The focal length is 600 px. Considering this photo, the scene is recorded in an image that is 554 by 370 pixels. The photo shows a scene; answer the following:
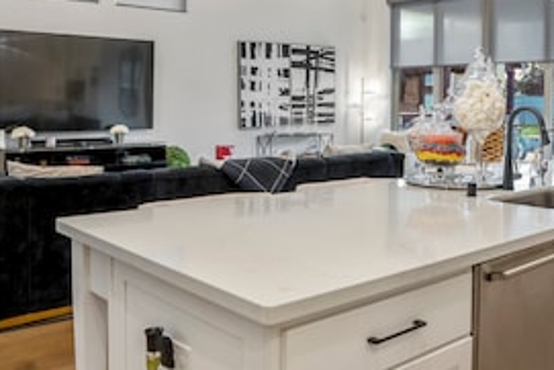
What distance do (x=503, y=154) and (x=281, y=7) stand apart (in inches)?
236

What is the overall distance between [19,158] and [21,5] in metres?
1.63

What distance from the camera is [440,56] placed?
8.18 meters

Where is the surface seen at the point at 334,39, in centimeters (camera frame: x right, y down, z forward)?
(85, -214, 858)

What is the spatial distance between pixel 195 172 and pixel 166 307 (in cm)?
213

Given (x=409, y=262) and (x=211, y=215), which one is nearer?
(x=409, y=262)

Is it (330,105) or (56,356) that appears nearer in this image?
(56,356)

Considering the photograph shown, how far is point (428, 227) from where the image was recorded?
1751 mm

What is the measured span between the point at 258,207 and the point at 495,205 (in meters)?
0.83

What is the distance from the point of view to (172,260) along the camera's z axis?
1395mm

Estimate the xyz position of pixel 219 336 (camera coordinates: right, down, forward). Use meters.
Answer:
(-0.11, 0.29, 1.28)

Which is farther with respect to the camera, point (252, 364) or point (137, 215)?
point (137, 215)

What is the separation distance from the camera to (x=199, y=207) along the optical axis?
2.06 meters

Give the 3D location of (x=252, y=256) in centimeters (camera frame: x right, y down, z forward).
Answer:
(-5, 16, 143)

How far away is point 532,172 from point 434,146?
1.92ft

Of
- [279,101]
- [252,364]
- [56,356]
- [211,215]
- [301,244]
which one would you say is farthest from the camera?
[279,101]

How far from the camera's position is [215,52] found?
744 centimetres

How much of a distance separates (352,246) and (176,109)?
595 centimetres

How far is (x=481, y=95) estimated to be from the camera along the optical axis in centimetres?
235

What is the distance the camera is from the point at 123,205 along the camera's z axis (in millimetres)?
3503

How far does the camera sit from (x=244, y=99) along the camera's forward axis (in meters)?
7.71

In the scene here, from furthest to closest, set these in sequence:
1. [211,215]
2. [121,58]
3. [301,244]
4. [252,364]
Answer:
[121,58] > [211,215] > [301,244] > [252,364]

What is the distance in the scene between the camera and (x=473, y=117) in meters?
2.36
